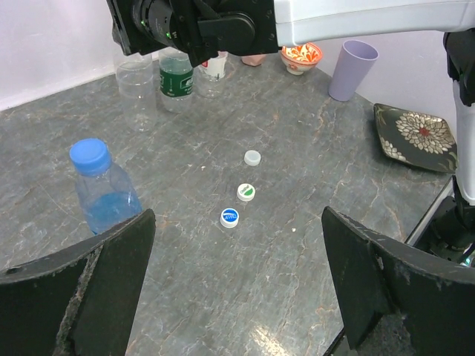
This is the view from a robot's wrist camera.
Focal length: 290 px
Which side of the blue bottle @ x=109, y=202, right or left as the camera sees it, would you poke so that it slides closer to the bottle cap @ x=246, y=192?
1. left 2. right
1

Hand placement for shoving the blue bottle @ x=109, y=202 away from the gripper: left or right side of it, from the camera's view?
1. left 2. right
2

